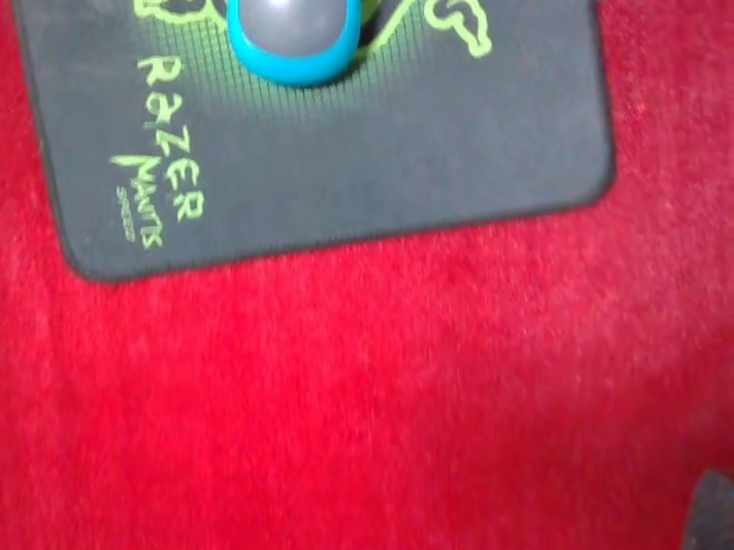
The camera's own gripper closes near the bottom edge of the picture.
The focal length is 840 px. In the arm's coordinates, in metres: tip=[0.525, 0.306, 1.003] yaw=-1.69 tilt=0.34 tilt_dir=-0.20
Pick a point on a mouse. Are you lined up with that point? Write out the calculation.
Mouse: pixel (294, 42)
Spot straight below the gripper: (289, 366)
Error right in the picture ≈ 0.003 m
Error up in the picture ≈ 0.133 m
Picture right, in the arm's axes = (cos(yaw), sin(yaw)) = (cos(-1.69), sin(-1.69)) = (-0.119, -0.993)
Picture up, in the arm's axes = (-sin(yaw), cos(yaw)) = (0.993, -0.119)
Move = error right × picture right + error up × picture up = 0.003 × (-0.119, -0.993) + 0.133 × (0.993, -0.119) = (0.132, -0.019) m
New position = tip + move = (0.525, 0.306) + (0.132, -0.019) = (0.657, 0.287) m
Distance to move = √(0.132² + (-0.019)²) = 0.133 m
Lined up (within 0.02 m)? 0.133 ≥ 0.02, so no
